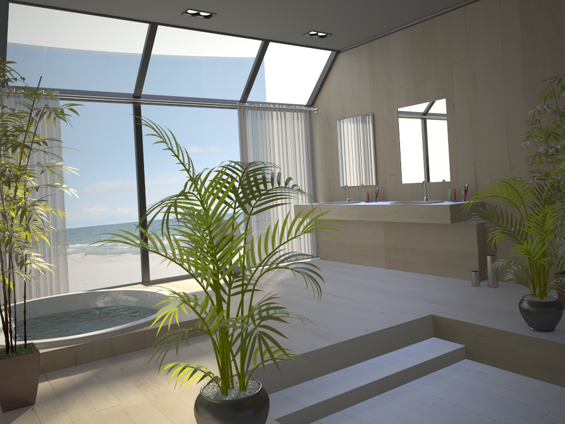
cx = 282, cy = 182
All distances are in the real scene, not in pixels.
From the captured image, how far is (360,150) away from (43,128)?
3.57 m

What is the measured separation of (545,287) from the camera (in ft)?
10.5

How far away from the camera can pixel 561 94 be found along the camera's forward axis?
4148 mm

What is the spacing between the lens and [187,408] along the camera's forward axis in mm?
2317

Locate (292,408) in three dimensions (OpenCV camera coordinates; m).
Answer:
(0.05, 1.22, 2.63)

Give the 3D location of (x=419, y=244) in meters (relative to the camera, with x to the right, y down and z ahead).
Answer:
(1.48, 0.67, 5.28)

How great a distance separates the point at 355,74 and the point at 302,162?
1364 millimetres

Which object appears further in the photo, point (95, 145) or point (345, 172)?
point (95, 145)

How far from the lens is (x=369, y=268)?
5.80 metres

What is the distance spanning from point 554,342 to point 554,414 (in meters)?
0.49

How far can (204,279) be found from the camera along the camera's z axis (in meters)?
2.09

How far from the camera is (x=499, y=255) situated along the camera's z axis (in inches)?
184

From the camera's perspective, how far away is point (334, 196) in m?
6.58

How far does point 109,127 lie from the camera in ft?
50.0

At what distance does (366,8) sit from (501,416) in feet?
12.3

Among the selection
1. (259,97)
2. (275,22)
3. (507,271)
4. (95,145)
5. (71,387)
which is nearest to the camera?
(71,387)

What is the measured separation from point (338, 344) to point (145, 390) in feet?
4.01

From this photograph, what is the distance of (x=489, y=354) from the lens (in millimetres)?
3304

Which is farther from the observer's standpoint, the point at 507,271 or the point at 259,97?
the point at 259,97

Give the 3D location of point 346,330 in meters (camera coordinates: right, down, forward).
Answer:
(0.45, 1.03, 3.39)

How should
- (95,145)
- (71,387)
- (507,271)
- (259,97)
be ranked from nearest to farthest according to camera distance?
(71,387) < (507,271) < (95,145) < (259,97)

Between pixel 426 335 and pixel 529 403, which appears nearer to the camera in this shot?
pixel 529 403

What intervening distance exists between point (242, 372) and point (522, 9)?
4102 millimetres
